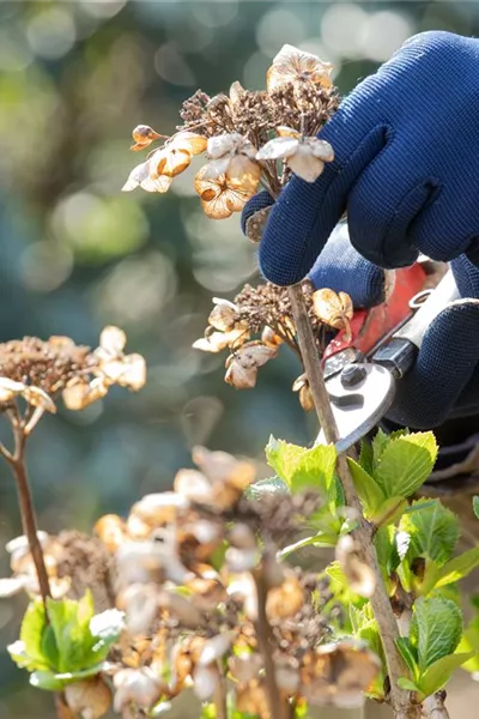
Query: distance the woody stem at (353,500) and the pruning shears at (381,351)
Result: In the real scene, the woody stem at (353,500) and the pruning shears at (381,351) are separated by 0.131 m, point to point.
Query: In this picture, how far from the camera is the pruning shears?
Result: By my estimate, the pruning shears are 0.975 m from the camera.
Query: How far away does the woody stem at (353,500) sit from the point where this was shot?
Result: Relative to the camera, the woody stem at (353,500) sits at a depth of 0.867 m.
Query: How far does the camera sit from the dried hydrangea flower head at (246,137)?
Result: Seen from the camera, the dried hydrangea flower head at (246,137) lies at a depth of 0.844 m.
